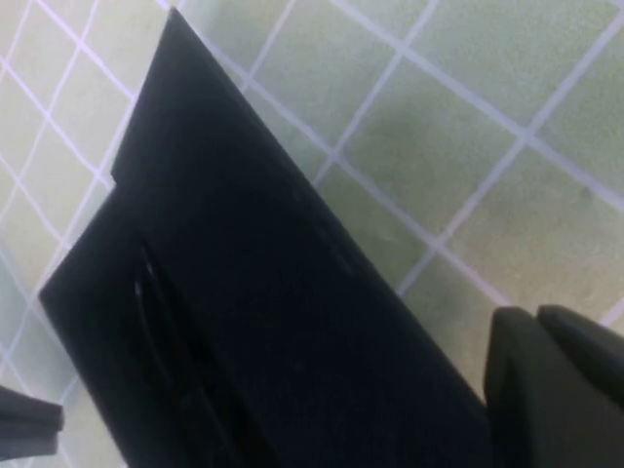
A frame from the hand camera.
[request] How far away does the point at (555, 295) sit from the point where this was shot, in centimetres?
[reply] 18.6 centimetres
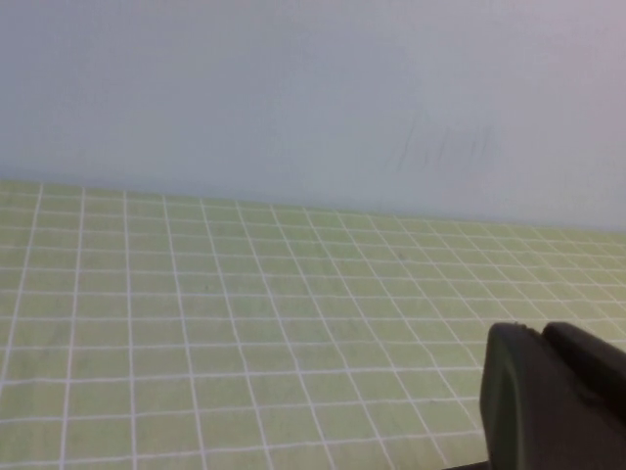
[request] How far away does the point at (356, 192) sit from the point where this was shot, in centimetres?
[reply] 89.4 centimetres
